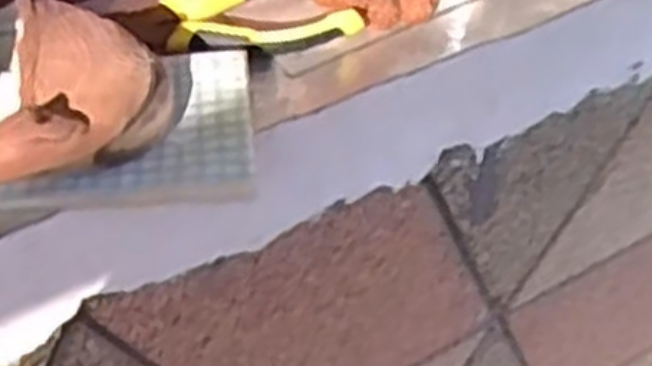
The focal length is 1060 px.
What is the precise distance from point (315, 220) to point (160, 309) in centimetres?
10.5

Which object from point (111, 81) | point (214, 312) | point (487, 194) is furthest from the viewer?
point (487, 194)

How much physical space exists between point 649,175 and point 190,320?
0.424 m

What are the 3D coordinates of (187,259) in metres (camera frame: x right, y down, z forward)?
(-0.077, 0.042, 0.591)

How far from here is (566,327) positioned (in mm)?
975

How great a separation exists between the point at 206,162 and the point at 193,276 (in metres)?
0.111

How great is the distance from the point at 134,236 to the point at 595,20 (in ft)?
1.057

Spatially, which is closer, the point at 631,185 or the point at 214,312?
the point at 214,312

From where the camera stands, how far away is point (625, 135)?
2.567 ft

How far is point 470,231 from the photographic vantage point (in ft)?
2.459

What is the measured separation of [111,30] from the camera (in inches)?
20.53

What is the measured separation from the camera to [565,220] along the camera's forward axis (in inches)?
32.42

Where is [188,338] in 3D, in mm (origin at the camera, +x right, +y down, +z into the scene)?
(-83, 94, 644)

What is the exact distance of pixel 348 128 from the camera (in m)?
0.596

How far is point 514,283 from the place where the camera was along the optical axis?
0.846 m

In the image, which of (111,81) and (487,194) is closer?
(111,81)

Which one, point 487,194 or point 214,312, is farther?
point 487,194

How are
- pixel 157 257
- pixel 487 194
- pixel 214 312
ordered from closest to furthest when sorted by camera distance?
pixel 157 257 → pixel 214 312 → pixel 487 194

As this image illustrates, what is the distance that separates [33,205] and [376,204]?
22.9 cm

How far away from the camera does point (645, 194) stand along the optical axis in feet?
2.898

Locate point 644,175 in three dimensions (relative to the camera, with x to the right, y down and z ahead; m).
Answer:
(0.257, -0.006, 0.854)

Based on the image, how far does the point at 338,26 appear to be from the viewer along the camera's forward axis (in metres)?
0.593

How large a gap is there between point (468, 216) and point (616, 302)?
33.1 cm
